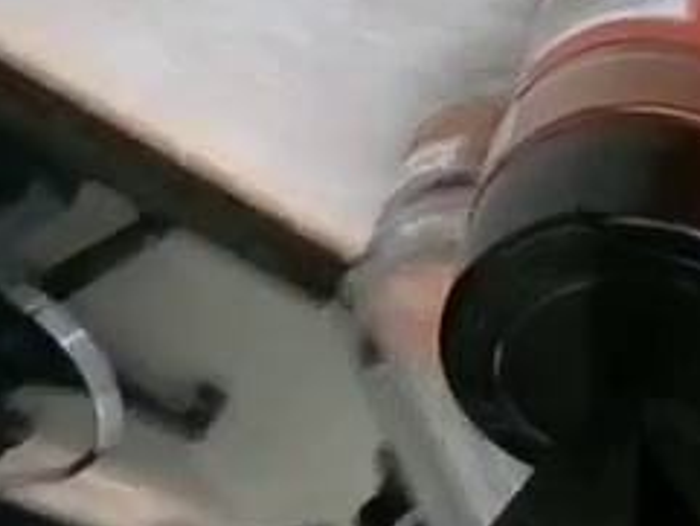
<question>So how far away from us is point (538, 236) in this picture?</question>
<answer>Approximately 10.1cm</answer>
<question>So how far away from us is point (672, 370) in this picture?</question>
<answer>Approximately 10.0cm</answer>
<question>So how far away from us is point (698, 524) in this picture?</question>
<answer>Approximately 7.0cm</answer>
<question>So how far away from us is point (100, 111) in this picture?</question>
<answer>Approximately 24.2cm</answer>
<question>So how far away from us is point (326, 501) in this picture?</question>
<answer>Approximately 166.5cm</answer>
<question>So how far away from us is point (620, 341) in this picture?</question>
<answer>Approximately 10.1cm</answer>
